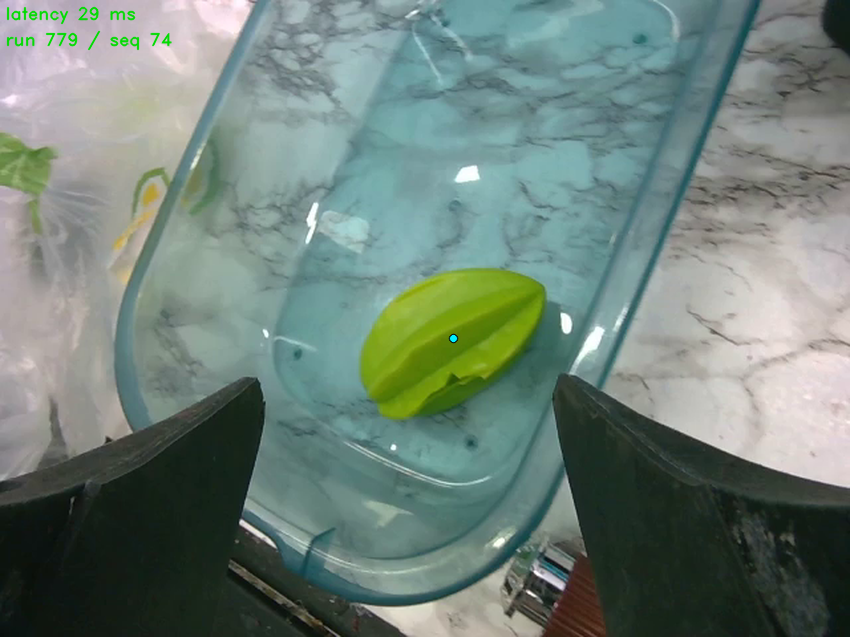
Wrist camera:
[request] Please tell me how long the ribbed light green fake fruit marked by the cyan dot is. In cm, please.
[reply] 9.4 cm
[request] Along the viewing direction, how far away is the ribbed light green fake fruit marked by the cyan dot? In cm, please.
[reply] 23.7 cm
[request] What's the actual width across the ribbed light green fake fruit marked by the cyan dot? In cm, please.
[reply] 5.8 cm
